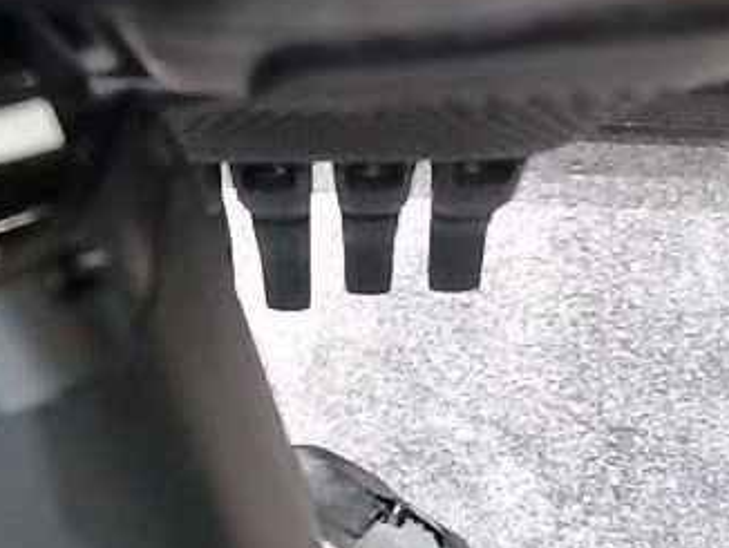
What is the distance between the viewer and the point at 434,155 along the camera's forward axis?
91 millimetres

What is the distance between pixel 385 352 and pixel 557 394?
0.15 metres

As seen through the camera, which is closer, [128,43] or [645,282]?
[128,43]

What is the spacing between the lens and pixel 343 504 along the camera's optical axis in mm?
524

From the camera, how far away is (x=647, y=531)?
545mm

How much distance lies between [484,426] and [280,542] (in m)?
0.53

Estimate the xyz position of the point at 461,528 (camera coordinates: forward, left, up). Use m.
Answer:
(0.548, -0.081, -0.212)

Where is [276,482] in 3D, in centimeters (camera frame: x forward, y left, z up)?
(6.9, 1.0, -2.2)

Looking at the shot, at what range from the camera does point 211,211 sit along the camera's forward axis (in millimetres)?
68

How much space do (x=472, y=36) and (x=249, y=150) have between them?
0.03 metres

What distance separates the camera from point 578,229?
0.65 metres

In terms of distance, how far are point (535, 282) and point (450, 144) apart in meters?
0.56

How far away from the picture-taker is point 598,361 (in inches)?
23.57

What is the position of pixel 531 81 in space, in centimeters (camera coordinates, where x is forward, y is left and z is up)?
(6.4, -1.5, 1.7)

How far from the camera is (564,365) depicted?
598 mm

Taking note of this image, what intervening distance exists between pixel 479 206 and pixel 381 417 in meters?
0.48

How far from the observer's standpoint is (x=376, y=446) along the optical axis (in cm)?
57.3

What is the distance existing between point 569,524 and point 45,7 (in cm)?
57.8

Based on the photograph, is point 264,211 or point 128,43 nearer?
point 128,43

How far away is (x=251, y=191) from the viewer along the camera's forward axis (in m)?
0.13

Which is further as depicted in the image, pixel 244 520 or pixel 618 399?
pixel 618 399

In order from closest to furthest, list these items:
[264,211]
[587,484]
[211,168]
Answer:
[211,168] → [264,211] → [587,484]

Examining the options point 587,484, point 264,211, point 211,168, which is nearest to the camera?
point 211,168
